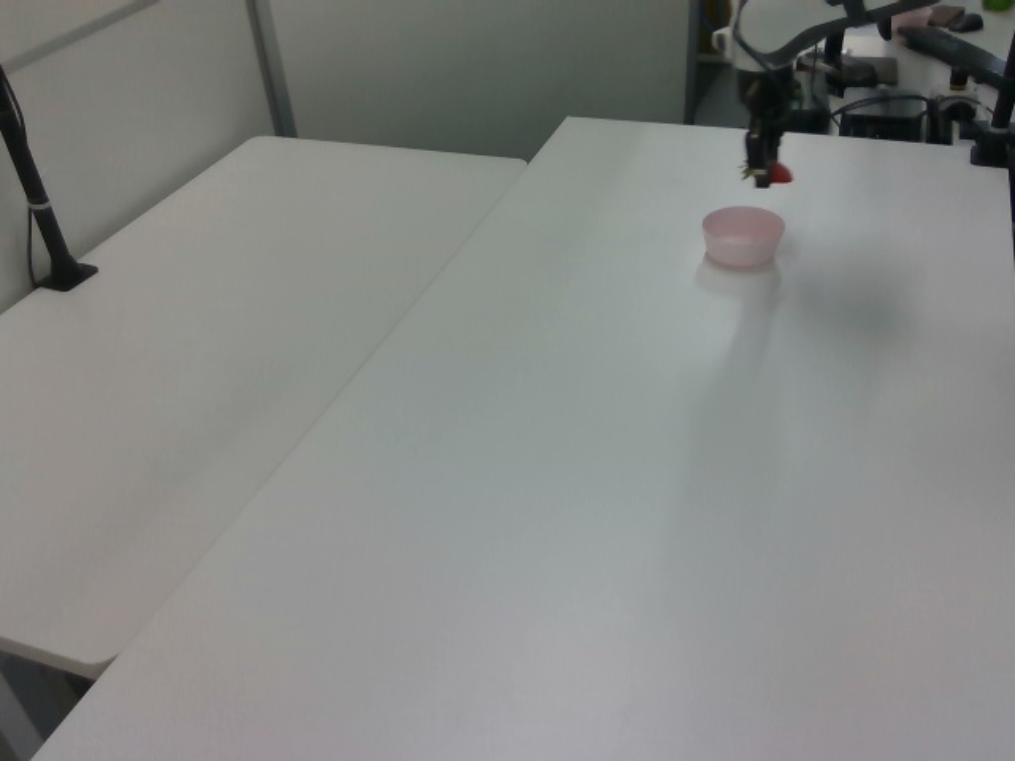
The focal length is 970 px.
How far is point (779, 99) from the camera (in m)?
1.294
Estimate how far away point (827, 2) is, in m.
1.057
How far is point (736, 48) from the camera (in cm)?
126.5
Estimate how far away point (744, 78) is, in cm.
129.0
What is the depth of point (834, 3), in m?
1.052
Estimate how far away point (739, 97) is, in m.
1.318
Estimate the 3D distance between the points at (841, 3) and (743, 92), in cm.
26.2
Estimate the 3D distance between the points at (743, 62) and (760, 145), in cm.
11.1
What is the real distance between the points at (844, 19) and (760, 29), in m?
0.097
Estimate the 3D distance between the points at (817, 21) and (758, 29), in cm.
6.9
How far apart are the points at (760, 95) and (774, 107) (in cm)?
2.6
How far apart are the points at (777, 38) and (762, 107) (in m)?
0.194
